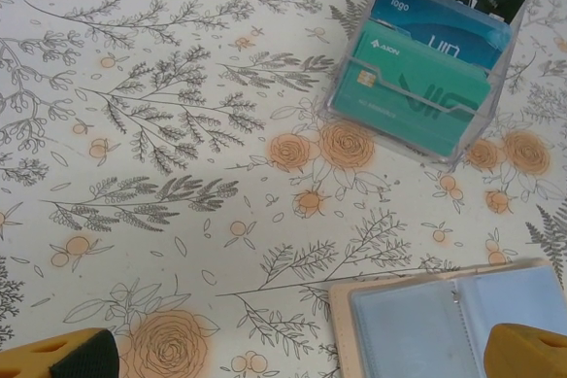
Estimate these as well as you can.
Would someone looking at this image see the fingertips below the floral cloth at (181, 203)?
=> yes
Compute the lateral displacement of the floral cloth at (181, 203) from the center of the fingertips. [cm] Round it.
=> left: 7 cm
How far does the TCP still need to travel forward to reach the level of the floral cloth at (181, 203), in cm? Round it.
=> approximately 14 cm
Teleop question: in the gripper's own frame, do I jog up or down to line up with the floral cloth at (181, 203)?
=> down
